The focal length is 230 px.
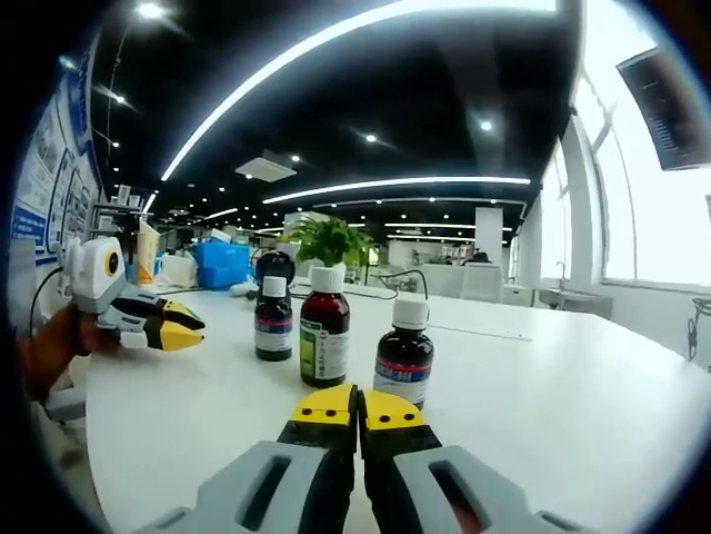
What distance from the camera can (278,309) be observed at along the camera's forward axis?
25.6cm

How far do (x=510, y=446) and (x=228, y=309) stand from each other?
21.38 inches

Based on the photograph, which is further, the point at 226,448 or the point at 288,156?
the point at 288,156

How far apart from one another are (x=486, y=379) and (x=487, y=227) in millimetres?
5481

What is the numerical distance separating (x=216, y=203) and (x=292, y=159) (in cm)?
292.2

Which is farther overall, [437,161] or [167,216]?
[167,216]

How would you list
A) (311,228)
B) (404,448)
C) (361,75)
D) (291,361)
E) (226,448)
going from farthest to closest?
1. (361,75)
2. (311,228)
3. (291,361)
4. (226,448)
5. (404,448)

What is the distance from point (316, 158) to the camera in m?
3.775

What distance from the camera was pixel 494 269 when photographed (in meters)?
1.045

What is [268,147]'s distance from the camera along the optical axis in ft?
11.058

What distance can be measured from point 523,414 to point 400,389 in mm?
128

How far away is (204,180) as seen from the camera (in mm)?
4403

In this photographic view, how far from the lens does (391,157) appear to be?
356.0 cm

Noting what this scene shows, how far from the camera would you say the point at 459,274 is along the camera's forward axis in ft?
3.801

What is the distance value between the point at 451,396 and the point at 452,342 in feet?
0.647

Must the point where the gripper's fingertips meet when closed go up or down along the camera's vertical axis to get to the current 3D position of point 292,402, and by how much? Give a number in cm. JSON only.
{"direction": "down", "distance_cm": 5.8}

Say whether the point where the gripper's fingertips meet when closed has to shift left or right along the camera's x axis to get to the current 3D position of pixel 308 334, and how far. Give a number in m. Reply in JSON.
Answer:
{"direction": "left", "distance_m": 0.064}

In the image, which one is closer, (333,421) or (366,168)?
(333,421)

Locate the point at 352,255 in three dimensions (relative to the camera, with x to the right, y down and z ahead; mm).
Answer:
(-53, -80, 954)

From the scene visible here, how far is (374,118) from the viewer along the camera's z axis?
261.4 centimetres

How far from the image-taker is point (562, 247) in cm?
229.6

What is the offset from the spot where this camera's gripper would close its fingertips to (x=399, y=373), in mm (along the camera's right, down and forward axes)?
(15, 20, 41)

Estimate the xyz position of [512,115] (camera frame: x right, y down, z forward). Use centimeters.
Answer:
(177.2, -192.7, 192.3)

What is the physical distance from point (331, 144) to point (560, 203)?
3.580 meters

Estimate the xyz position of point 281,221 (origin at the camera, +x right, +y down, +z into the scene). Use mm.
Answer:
(-2014, -1269, 5281)

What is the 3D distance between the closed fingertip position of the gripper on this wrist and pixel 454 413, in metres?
0.110

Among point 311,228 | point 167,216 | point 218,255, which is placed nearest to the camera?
point 218,255
